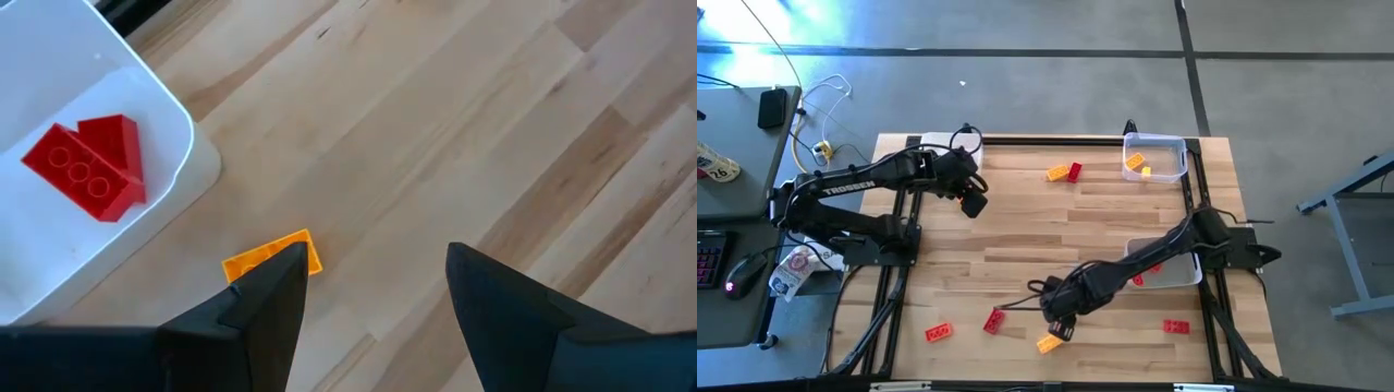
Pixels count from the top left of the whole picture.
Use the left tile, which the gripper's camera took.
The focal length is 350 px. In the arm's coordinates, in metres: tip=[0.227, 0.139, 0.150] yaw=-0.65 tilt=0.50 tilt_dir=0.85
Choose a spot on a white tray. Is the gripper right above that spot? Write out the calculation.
White tray: at (66, 235)
Spot straight below the gripper: (357, 255)
Offset right in the picture ≈ -0.221 m
Offset up in the picture ≈ 0.015 m
Picture right, in the arm's axes = (cos(yaw), sin(yaw)) = (cos(-0.65), sin(-0.65)) = (0.796, -0.605)
Picture up, in the arm's axes = (-sin(yaw), cos(yaw)) = (0.605, 0.796)
Move = offset right * picture right + offset up * picture up = -0.221 * (0.796, -0.605) + 0.015 * (0.605, 0.796) = (-0.167, 0.146) m
Goal = tip + move = (0.227, 0.139) + (-0.167, 0.146) = (0.060, 0.285) m
Distance to move = sqrt((-0.167)^2 + 0.146^2) = 0.222 m
Lined up (within 0.02 m)? 0.222 >= 0.02, so no
